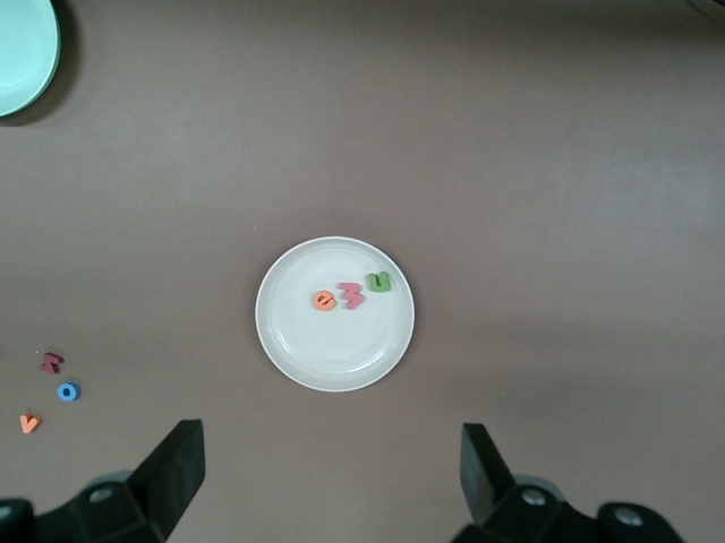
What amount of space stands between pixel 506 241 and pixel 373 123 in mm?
224

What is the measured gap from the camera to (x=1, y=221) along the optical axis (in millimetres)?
567

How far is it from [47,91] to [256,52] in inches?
10.63

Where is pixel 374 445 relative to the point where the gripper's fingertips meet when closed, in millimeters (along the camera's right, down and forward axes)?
(23, 175, 431)

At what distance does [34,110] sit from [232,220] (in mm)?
284

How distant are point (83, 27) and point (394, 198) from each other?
438 millimetres

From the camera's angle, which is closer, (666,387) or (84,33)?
(84,33)

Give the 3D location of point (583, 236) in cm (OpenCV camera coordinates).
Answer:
(27.8, -4.6, 55.5)

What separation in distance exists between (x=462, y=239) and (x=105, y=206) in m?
0.461

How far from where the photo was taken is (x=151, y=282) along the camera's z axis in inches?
22.54

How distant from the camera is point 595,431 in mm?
586

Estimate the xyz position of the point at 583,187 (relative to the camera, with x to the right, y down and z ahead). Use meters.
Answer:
(0.274, -0.108, 0.547)

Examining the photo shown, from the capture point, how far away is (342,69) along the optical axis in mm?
535

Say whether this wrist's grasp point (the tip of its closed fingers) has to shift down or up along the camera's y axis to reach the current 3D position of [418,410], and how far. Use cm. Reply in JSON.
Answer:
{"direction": "down", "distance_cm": 12.4}

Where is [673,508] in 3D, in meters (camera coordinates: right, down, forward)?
(0.423, 0.324, 0.597)

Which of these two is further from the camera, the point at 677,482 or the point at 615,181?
the point at 677,482

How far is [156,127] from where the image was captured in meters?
0.548

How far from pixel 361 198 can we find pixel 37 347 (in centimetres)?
48.1

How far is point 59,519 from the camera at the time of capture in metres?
0.103

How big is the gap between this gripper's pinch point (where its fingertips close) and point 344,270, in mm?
400

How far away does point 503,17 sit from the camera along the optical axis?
524mm

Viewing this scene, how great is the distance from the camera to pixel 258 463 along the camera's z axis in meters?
0.602

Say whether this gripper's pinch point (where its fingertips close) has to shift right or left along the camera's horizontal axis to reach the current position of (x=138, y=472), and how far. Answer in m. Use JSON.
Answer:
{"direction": "left", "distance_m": 0.050}

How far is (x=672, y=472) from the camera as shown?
0.591 m

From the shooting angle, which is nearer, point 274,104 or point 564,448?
point 274,104
